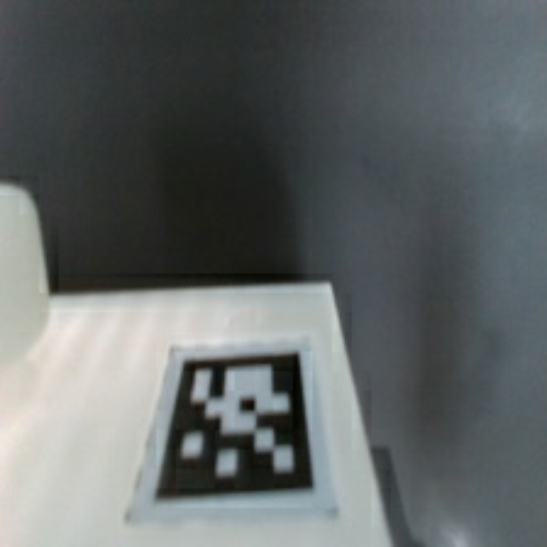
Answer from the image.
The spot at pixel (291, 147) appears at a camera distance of 8.6 cm.
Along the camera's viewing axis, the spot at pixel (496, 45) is 8.4 cm out.
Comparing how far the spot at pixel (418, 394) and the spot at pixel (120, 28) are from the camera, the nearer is the spot at pixel (120, 28).
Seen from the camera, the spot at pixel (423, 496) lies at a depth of 11.0 cm.
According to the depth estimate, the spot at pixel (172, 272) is 9.1 cm from the camera.
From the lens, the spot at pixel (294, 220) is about 9.0 cm away.
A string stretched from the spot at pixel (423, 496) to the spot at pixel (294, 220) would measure 6.1 cm.
